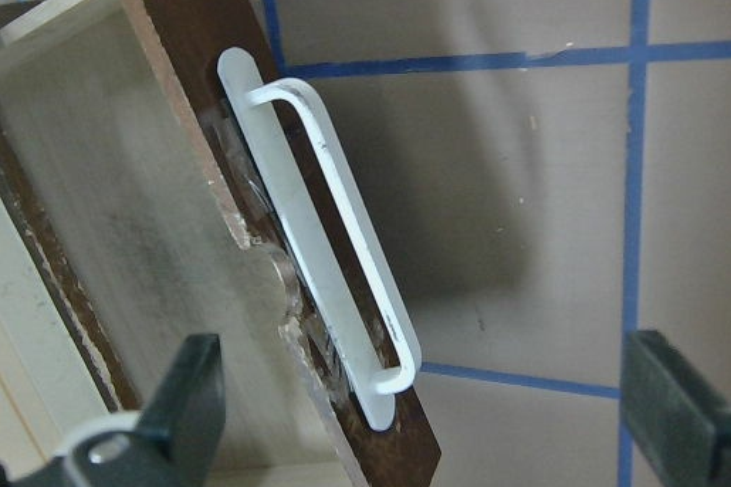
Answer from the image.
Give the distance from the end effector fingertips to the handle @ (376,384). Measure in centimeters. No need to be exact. ~19 cm
